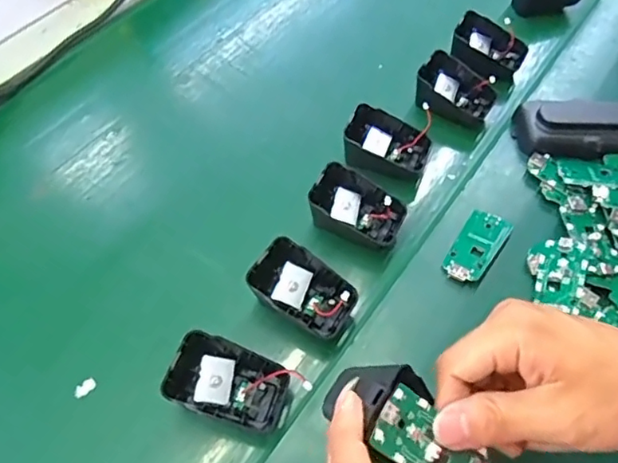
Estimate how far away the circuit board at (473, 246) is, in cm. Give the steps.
Edge pixels: (496, 215), (456, 280)
Physical span ≈ 5.6 cm
Apparent span = √((496 − 456)² + (280 − 215)²) = 76 px
Focal length ≈ 560 px
Depth = focal length × physical span / apparent span = 560 × 5.6 / 76 = 41.3 cm
